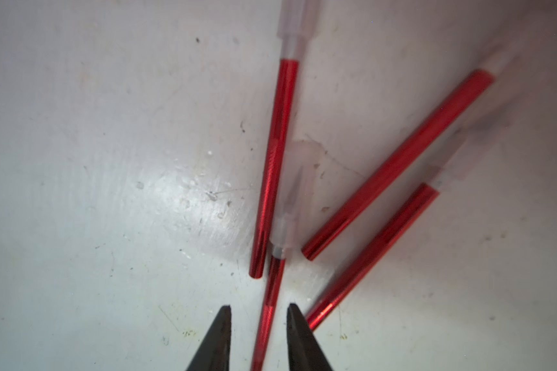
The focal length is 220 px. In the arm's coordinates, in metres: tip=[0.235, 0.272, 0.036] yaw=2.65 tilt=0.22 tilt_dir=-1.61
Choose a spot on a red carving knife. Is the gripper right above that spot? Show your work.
Red carving knife: pixel (268, 319)
Going straight down, the gripper lands at: (266, 280)
Error right in the image ≈ 0.002 m
Error up in the image ≈ -0.025 m
Image right, in the arm's axes = (cos(yaw), sin(yaw)) = (cos(2.65), sin(2.65)) = (-0.882, 0.472)
Image up, in the arm's axes = (-sin(yaw), cos(yaw)) = (-0.472, -0.882)
Move = error right * image right + error up * image up = 0.002 * (-0.882, 0.472) + (-0.025) * (-0.472, -0.882) = (0.010, 0.023) m
New position = tip + move = (0.235, 0.272) + (0.010, 0.023) = (0.245, 0.295) m
Distance to move = sqrt(0.010^2 + 0.023^2) = 0.025 m
Lined up (within 0.02 m)? 0.025 >= 0.02, so no
